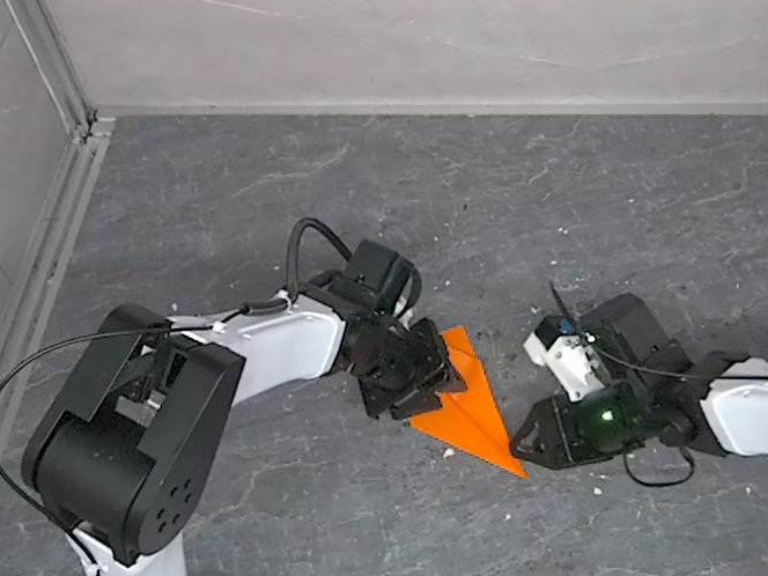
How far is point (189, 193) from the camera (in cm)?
114.0
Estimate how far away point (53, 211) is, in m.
1.183
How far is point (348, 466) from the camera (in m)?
0.898
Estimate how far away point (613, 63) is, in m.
1.217
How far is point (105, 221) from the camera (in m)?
1.115
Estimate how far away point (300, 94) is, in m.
1.260
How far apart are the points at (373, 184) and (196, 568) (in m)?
0.513
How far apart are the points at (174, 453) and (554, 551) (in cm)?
49.2
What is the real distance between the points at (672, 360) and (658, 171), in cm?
46.6
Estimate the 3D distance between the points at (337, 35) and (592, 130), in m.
0.390
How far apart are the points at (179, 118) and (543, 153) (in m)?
0.529
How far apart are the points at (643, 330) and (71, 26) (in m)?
0.873
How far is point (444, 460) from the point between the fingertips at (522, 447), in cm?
8.5
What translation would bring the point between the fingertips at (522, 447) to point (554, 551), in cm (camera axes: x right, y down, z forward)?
2.8, 9.0, -4.6
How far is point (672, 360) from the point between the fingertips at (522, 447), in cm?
22.5
